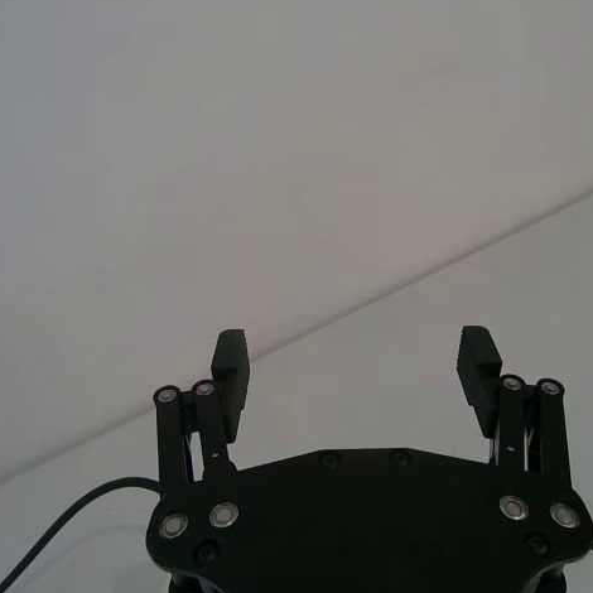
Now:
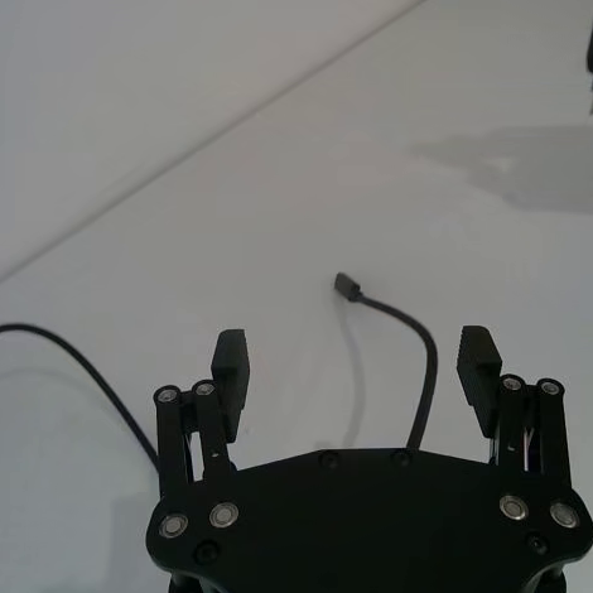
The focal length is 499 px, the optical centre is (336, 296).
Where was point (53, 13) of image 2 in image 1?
[259, 171]
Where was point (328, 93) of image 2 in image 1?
[496, 264]
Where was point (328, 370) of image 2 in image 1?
out of view
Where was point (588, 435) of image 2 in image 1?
out of view
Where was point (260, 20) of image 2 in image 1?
[440, 190]
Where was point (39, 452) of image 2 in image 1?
out of view
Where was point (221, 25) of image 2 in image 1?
[403, 192]
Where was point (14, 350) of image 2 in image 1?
[139, 494]
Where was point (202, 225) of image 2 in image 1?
[355, 385]
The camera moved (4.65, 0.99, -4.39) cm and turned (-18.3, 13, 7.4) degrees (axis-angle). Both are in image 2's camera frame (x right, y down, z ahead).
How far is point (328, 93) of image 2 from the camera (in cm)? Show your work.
In image 1: (496, 264)
Lens distortion: small
Without the rotation = (496, 264) rotated by (18.3, -13, -7.4) degrees = (369, 86)
Parallax in x = 369 - 328 = 41 px
Pixels from centre = 369 - 336 = 33 px
Depth = (focal length * move right - pixels from centre * move ahead) / parallax = (499 * 4.65 - 33 * (-4.39)) / 41 = (2320.35 - (-144.87)) / 41 = 2465.22 / 41 = 60.1 cm
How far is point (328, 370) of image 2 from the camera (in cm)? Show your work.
In image 1: out of view, so can't triangulate
Depth by eye ~ 36.2 cm
